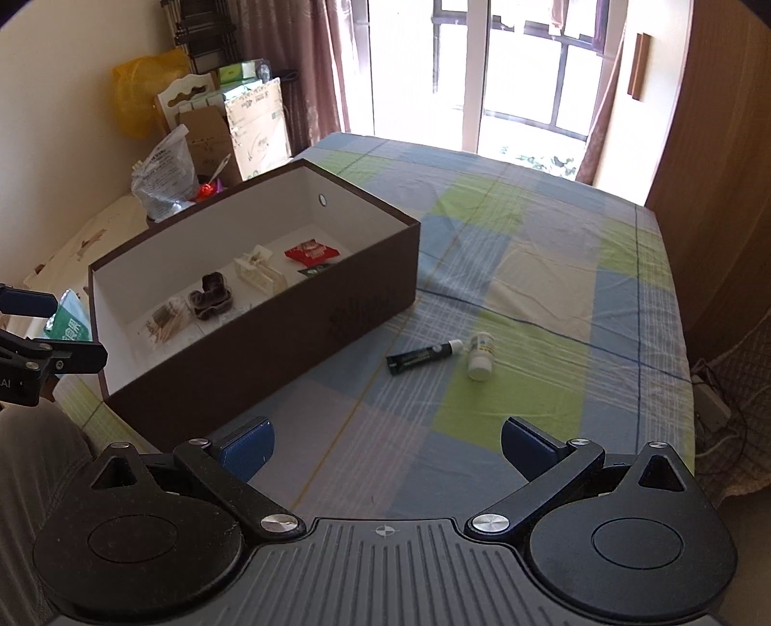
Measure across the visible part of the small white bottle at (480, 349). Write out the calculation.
Actual span: about 5.2 cm
Edges: (479, 381), (482, 332)
Span in the image = sqrt((482 - 479)^2 + (381 - 332)^2) = 49 px
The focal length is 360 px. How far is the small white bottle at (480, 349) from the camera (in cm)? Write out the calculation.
Depth = focal length * actual span / span in the image = 360 * 5.2 / 49 = 38.2 cm
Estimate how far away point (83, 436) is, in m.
0.32
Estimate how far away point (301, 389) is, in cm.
37.3
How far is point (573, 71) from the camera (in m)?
1.25
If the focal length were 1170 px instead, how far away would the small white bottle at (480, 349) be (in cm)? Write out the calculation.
Depth = focal length * actual span / span in the image = 1170 * 5.2 / 49 = 124.2 cm
